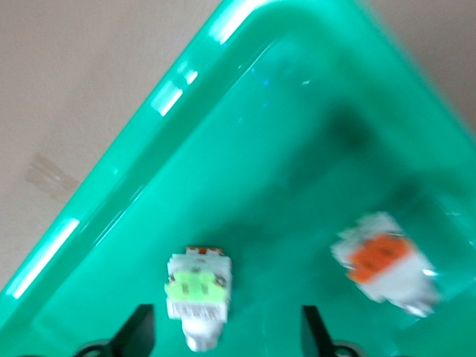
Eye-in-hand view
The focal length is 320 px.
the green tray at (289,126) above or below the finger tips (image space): Above.
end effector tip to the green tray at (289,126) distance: 0.108 m.
